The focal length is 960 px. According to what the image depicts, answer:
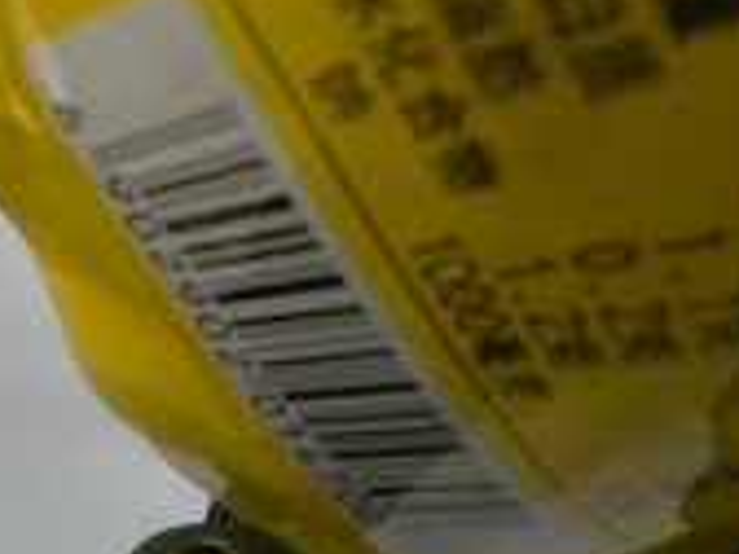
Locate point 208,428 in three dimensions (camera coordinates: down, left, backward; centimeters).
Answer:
(1.0, 1.0, -6.1)

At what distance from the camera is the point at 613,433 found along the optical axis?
0.05 m

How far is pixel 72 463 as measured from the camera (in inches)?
7.84

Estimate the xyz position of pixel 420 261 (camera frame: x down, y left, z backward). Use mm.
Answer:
(-1, -3, -51)

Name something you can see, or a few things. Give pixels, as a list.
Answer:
- pouch (565,164)

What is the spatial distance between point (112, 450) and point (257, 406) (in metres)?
0.15

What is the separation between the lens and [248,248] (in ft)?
0.16

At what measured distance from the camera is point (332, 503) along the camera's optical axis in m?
0.06

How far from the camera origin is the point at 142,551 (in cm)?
7.4

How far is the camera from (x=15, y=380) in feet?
0.71

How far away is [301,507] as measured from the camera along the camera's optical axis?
6.5cm

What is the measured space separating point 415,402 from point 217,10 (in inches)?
0.90

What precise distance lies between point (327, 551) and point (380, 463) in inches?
0.55

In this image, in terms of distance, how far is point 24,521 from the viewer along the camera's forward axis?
19.0cm
